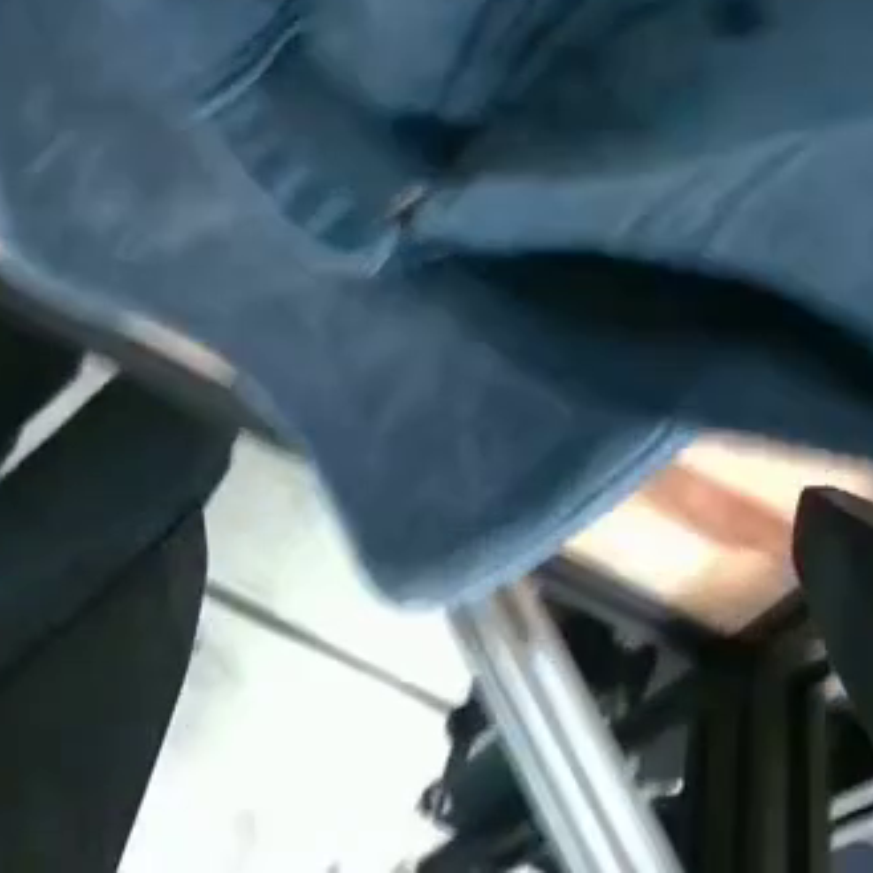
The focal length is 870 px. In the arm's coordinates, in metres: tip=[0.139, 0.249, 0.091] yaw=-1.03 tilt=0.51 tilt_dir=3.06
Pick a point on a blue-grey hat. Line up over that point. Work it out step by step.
Blue-grey hat: at (550, 237)
Going straight down, the gripper lands at: (596, 304)
Error right in the picture ≈ -0.008 m
Error up in the picture ≈ 0.016 m
Picture right, in the arm's axes = (cos(yaw), sin(yaw)) = (cos(-1.03), sin(-1.03)) = (0.515, -0.857)
Picture up, in the arm's axes = (-sin(yaw), cos(yaw)) = (0.857, 0.515)
Move = error right × picture right + error up × picture up = -0.008 × (0.515, -0.857) + 0.016 × (0.857, 0.515) = (0.010, 0.015) m
New position = tip + move = (0.139, 0.249) + (0.010, 0.015) = (0.149, 0.264) m
Distance to move = √(0.010² + 0.015²) = 0.018 m
Lined up already (within 0.02 m)? 0.018 < 0.02, so yes
